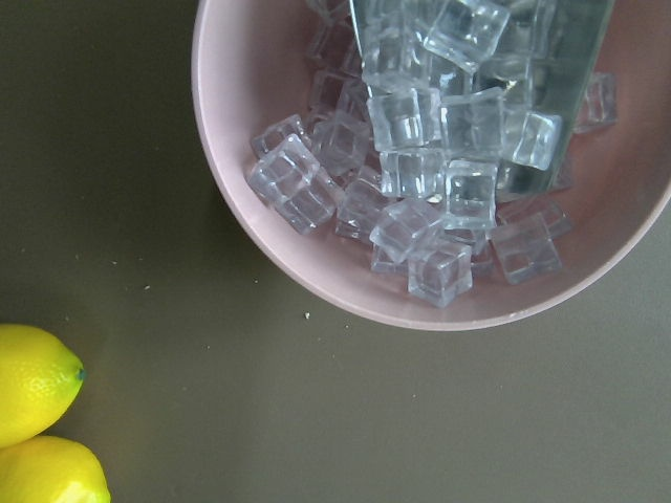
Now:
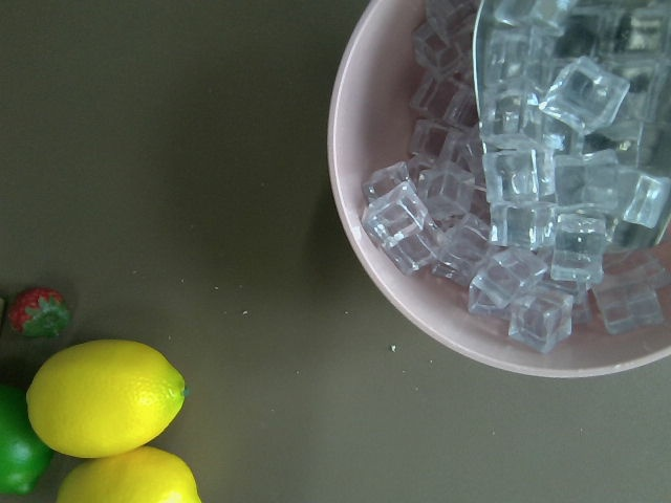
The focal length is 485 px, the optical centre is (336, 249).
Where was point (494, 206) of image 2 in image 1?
[385, 155]
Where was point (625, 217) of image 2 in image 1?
[514, 158]
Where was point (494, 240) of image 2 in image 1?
[386, 191]
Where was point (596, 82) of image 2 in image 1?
[476, 13]
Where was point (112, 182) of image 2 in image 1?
out of view
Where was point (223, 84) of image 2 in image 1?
[106, 39]
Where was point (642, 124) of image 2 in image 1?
[528, 60]
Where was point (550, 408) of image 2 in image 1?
[469, 367]
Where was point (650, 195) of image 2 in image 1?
[542, 135]
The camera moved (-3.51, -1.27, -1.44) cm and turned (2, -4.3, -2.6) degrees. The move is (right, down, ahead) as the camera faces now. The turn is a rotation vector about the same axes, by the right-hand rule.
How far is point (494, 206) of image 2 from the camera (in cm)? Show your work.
Same point in image 1: (385, 155)
Lens distortion: small
Without the rotation = (385, 155) rotated by (-2, 4.3, 2.6) degrees = (426, 175)
Shift in x = 426 - 494 = -68 px
Pixels from centre = 426 - 336 = 90 px
Depth = (focal length · move right - pixels from centre · move ahead) / shift = (485 · (-3.51) - 90 · (-1.44)) / (-68) = (-1702.35 - (-129.6)) / (-68) = -1572.75 / (-68) = 23.1 cm
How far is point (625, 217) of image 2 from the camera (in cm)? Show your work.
Same point in image 1: (514, 158)
Lens distortion: small
Without the rotation = (514, 158) rotated by (-2, 4.3, 2.6) degrees = (559, 182)
Shift in x = 559 - 625 = -66 px
Pixels from centre = 559 - 336 = 223 px
Depth = (focal length · move right - pixels from centre · move ahead) / shift = (485 · (-3.51) - 223 · (-1.44)) / (-66) = (-1702.35 - (-321.12)) / (-66) = -1381.23 / (-66) = 20.9 cm
